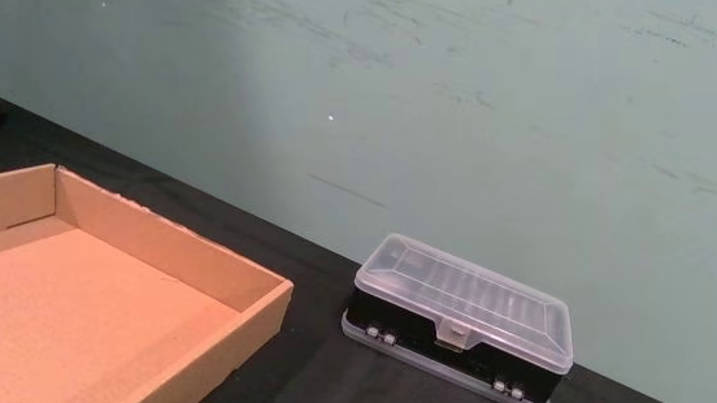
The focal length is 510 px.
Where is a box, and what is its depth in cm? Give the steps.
Location: (451, 317)
Opposite edges: (356, 277), (569, 368)
Apparent size = sqrt((569 - 356)**2 + (368 - 277)**2) = 232 px
True size ~ 15.2 cm
Distance from the camera = focal length * true size / apparent size = 510 * 15.2 / 232 = 33.4 cm
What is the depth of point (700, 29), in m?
0.529
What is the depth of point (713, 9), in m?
0.520
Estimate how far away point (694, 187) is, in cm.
58.1
